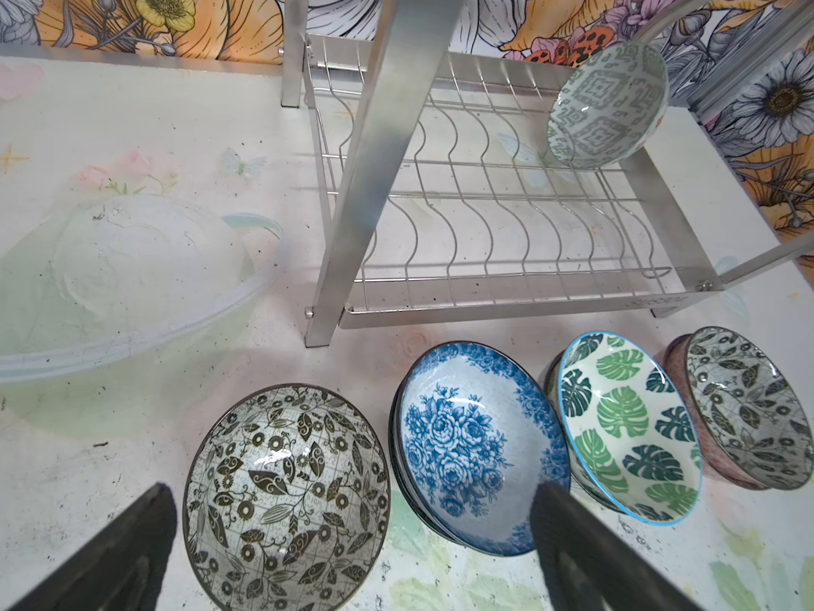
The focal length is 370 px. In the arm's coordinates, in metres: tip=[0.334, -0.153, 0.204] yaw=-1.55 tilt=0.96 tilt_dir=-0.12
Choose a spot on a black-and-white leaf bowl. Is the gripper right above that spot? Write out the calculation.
Black-and-white leaf bowl: at (288, 505)
Going straight down, the gripper lands at: (299, 507)
Error right in the image ≈ -0.008 m
Error up in the image ≈ 0.002 m
Image right, in the arm's axes = (cos(yaw), sin(yaw)) = (cos(-1.55), sin(-1.55)) = (0.021, -1.000)
Image up, in the arm's axes = (-sin(yaw), cos(yaw)) = (1.000, 0.021)
Move = error right × image right + error up × image up = -0.008 × (0.021, -1.000) + 0.002 × (1.000, 0.021) = (0.002, 0.008) m
Goal = tip + move = (0.334, -0.153) + (0.002, 0.008) = (0.336, -0.145) m
Distance to move = √(0.002² + 0.008²) = 0.008 m
Lined up (within 0.02 m)? 0.008 < 0.02, so yes
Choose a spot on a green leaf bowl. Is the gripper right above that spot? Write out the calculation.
Green leaf bowl: at (628, 431)
Going straight down, the gripper lands at: (299, 507)
Error right in the image ≈ 0.262 m
Error up in the image ≈ 0.049 m
Image right, in the arm's axes = (cos(yaw), sin(yaw)) = (cos(-1.55), sin(-1.55)) = (0.021, -1.000)
Image up, in the arm's axes = (-sin(yaw), cos(yaw)) = (1.000, 0.021)
Move = error right × image right + error up × image up = 0.262 × (0.021, -1.000) + 0.049 × (1.000, 0.021) = (0.055, -0.261) m
Goal = tip + move = (0.334, -0.153) + (0.055, -0.261) = (0.389, -0.414) m
Distance to move = √(0.055² + (-0.261)²) = 0.267 m
Lined up (within 0.02 m)? 0.267 ≥ 0.02, so no
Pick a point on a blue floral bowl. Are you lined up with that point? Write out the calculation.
Blue floral bowl: at (464, 442)
Going straight down, the gripper lands at: (299, 507)
Error right in the image ≈ 0.117 m
Error up in the image ≈ 0.040 m
Image right, in the arm's axes = (cos(yaw), sin(yaw)) = (cos(-1.55), sin(-1.55)) = (0.021, -1.000)
Image up, in the arm's axes = (-sin(yaw), cos(yaw)) = (1.000, 0.021)
Move = error right × image right + error up × image up = 0.117 × (0.021, -1.000) + 0.040 × (1.000, 0.021) = (0.042, -0.116) m
Goal = tip + move = (0.334, -0.153) + (0.042, -0.116) = (0.376, -0.269) m
Distance to move = √(0.042² + (-0.116)²) = 0.123 m
Lined up (within 0.02 m)? 0.123 ≥ 0.02, so no
